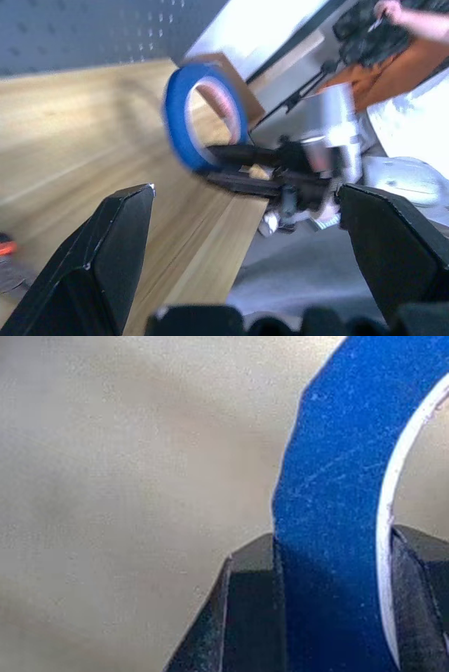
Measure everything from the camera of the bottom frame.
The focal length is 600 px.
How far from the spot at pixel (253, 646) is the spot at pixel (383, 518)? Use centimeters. 3.4
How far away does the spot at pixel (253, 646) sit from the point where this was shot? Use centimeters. 7.0
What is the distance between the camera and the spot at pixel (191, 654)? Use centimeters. 7.3
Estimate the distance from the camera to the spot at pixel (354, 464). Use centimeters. 9.5
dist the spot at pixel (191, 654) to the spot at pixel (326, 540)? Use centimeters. 3.2
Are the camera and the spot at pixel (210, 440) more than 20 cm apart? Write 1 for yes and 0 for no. 0
